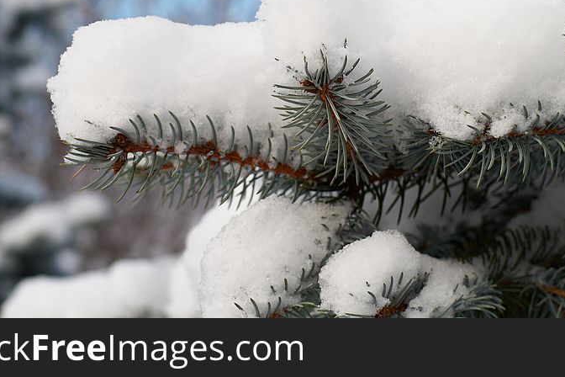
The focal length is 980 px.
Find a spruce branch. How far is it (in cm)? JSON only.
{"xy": [188, 162], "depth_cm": 40.7}
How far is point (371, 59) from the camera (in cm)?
38.6
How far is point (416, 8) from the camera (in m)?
0.401
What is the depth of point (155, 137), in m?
0.395
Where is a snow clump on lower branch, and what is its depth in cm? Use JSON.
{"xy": [391, 279], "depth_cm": 39.0}
